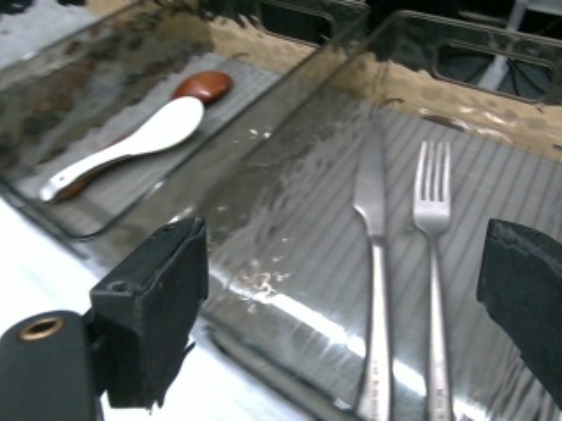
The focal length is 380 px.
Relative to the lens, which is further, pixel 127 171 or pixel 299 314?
pixel 127 171

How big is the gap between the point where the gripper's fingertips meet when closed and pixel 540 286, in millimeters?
53

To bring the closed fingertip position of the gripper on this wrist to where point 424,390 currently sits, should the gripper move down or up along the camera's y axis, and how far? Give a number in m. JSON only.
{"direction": "down", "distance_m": 0.082}

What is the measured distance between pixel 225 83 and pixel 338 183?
0.513 ft

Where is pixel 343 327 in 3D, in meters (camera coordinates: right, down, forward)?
(0.035, 0.064, 0.209)

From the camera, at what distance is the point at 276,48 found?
0.37 m

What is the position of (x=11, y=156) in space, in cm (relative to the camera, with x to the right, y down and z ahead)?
(-20.4, -4.1, 30.2)

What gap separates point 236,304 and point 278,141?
97mm

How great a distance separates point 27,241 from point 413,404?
268 millimetres

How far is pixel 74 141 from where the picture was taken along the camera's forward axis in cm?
33.3

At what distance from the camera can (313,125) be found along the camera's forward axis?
0.784 feet

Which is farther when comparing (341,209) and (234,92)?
(234,92)

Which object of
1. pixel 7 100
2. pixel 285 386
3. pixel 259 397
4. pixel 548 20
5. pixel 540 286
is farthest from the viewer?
pixel 548 20

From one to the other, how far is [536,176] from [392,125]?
0.11 m

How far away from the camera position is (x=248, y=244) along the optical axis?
0.23m

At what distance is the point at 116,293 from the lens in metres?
0.06

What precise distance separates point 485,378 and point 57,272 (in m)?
0.26

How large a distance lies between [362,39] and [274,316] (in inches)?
8.30

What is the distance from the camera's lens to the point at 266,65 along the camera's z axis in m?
0.38

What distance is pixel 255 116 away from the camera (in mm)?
220

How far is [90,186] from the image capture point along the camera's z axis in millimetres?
300

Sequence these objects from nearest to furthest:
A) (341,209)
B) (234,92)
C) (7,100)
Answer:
1. (341,209)
2. (7,100)
3. (234,92)

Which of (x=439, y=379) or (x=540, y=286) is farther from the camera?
(x=439, y=379)

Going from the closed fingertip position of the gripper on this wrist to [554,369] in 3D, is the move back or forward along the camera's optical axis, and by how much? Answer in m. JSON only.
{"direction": "back", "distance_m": 0.042}

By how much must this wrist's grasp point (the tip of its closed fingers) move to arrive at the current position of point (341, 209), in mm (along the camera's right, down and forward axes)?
(25, -7, 147)

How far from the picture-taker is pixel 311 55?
0.25m

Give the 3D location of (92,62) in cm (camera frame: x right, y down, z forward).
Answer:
(-15.3, -12.1, 31.9)
